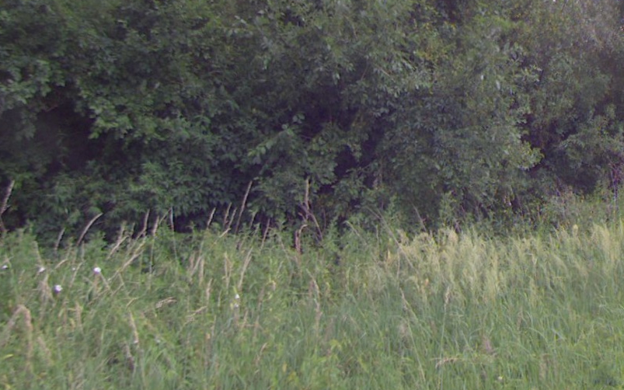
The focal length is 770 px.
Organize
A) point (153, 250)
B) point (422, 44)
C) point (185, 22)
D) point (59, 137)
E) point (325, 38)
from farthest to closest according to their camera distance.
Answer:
point (59, 137)
point (422, 44)
point (185, 22)
point (325, 38)
point (153, 250)

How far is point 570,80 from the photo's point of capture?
1500 cm

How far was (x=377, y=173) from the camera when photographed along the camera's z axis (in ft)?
34.4

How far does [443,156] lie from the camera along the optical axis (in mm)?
9953

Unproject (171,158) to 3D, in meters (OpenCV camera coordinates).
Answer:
(-1.89, -0.50, 10.89)

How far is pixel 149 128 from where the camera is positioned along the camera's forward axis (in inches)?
404

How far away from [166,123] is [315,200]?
2.40 meters

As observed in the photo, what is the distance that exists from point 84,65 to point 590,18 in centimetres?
1076

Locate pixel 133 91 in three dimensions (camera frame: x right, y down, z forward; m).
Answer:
(-2.43, -1.39, 11.04)

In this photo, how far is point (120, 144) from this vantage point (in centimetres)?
1195

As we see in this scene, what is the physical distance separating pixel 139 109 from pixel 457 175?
4427 millimetres

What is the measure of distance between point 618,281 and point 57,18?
8051mm

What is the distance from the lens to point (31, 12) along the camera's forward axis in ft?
34.0

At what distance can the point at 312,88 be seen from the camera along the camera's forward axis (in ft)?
38.1

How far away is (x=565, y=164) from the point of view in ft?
48.8

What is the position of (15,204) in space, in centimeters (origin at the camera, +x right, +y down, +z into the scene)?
(-406, 11, 1138)

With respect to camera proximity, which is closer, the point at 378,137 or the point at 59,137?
the point at 378,137

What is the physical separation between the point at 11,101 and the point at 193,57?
8.99 feet

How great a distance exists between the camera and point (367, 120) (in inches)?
450

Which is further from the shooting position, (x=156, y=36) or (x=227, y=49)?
(x=227, y=49)

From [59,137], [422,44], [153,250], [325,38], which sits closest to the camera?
[153,250]

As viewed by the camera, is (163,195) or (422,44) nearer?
(163,195)

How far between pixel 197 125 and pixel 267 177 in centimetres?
119
